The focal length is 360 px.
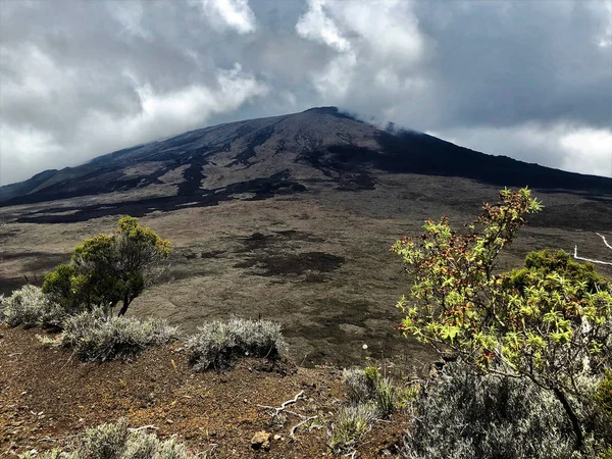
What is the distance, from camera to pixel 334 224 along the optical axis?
41.0 meters

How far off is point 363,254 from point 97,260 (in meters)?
21.4

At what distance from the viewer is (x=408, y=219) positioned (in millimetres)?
43875

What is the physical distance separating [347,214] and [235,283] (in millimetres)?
28708

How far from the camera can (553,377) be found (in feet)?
9.89

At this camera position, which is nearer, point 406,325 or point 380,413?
point 406,325

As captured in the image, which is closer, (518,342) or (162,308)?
(518,342)

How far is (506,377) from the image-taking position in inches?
167

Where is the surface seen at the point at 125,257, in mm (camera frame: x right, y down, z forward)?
(-4709, 734, 9336)

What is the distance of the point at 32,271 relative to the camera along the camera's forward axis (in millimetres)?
25422

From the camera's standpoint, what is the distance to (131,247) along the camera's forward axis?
9328 millimetres

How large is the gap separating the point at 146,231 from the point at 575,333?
9.15m

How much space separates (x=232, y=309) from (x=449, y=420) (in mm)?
13424

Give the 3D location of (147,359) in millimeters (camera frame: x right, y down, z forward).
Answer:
(-2725, 2234, 6133)

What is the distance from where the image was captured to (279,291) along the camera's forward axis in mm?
19375

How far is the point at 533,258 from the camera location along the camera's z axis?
13133 millimetres

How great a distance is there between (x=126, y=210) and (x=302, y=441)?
195 feet

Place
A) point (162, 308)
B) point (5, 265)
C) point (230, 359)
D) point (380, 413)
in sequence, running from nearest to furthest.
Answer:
1. point (380, 413)
2. point (230, 359)
3. point (162, 308)
4. point (5, 265)

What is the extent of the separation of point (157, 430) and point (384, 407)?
3.03m

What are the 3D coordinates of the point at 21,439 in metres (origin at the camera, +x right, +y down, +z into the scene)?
(-3.38, 2.49, 4.24)

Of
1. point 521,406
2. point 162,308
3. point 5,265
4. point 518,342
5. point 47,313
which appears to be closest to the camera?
point 518,342

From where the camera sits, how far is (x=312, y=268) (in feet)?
79.2

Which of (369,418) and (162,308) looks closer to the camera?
(369,418)
